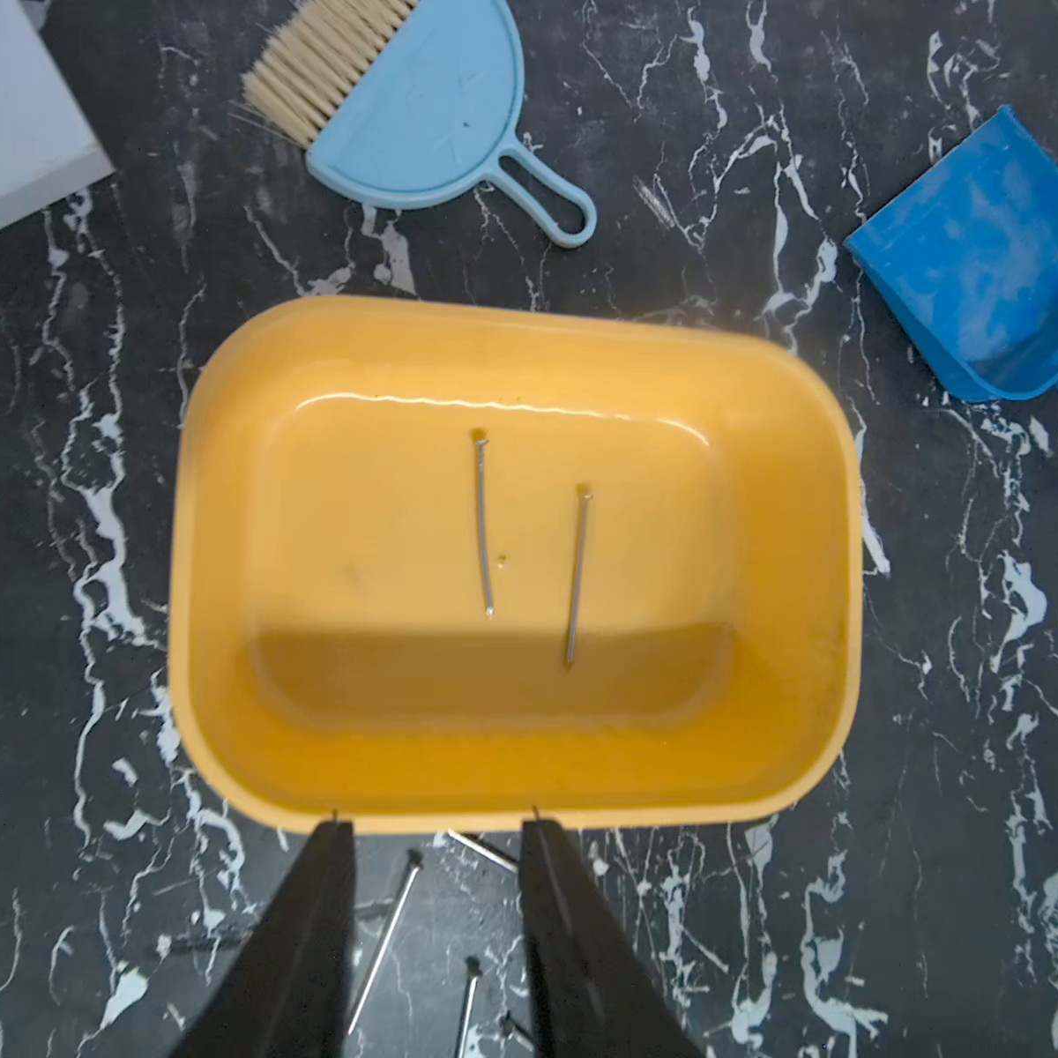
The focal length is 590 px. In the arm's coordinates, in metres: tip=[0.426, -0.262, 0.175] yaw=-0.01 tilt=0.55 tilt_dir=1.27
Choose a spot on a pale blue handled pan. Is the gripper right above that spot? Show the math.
Pale blue handled pan: at (418, 137)
Going straight down, the gripper lands at: (379, 666)
Gap right in the image: about 0.017 m
Gap up in the image: about 0.215 m
Image right, in the arm's axes = (cos(yaw), sin(yaw)) = (cos(-0.01), sin(-0.01)) = (1.000, -0.010)
Image up, in the arm's axes = (-sin(yaw), cos(yaw)) = (0.010, 1.000)
Move = gap right * image right + gap up * image up = 0.017 * (1.000, -0.010) + 0.215 * (0.010, 1.000) = (0.019, 0.215) m
Target = tip + move = (0.426, -0.262) + (0.019, 0.215) = (0.445, -0.047) m
Length of the move = sqrt(0.019^2 + 0.215^2) = 0.216 m
Lined up (within 0.02 m)? 0.216 >= 0.02, so no
